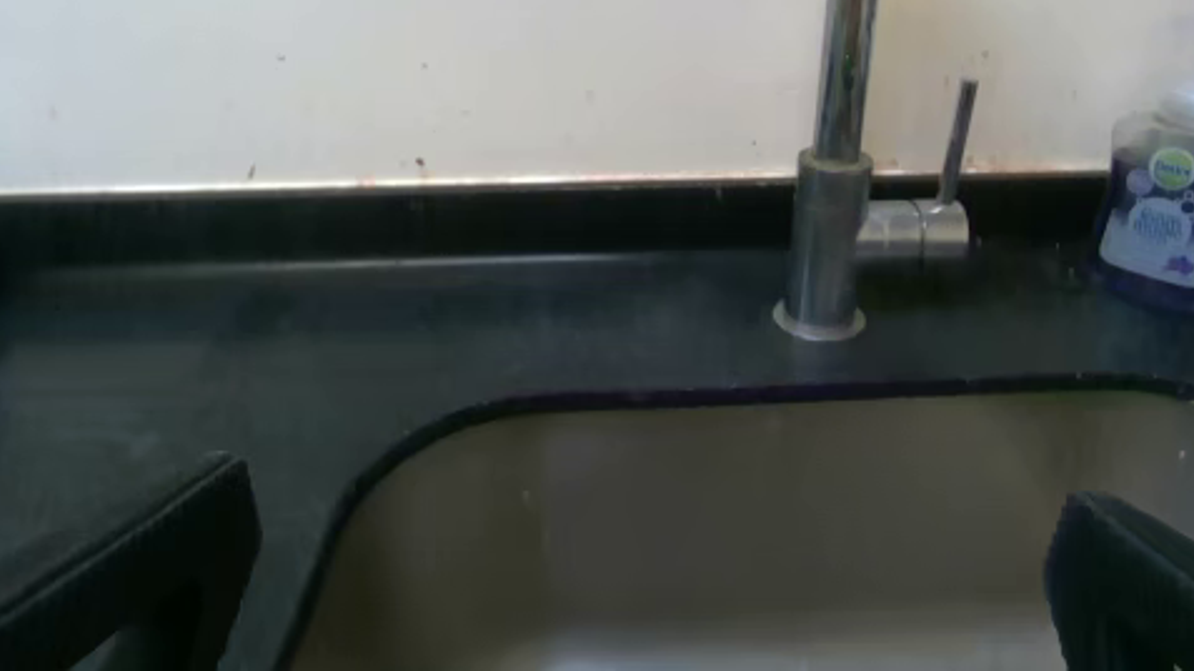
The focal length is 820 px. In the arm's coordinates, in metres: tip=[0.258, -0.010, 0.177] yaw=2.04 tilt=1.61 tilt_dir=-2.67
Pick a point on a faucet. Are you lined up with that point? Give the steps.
Faucet: at (852, 231)
Going straight down, the gripper lands: below the picture
Error right in the picture ≈ 0.089 m
Error up in the picture ≈ 0.305 m
Picture right, in the arm's axes = (cos(yaw), sin(yaw)) = (cos(2.04), sin(2.04)) = (-0.452, 0.892)
Picture up, in the arm's axes = (-sin(yaw), cos(yaw)) = (-0.892, -0.452)
Move = error right × picture right + error up × picture up = 0.089 × (-0.452, 0.892) + 0.305 × (-0.892, -0.452) = (-0.312, -0.058) m
Goal = tip + move = (0.258, -0.010) + (-0.312, -0.058) = (-0.054, -0.068) m
Distance to move = √((-0.312)² + (-0.058)²) = 0.317 m
Lined up (within 0.02 m)? 0.317 ≥ 0.02, so no
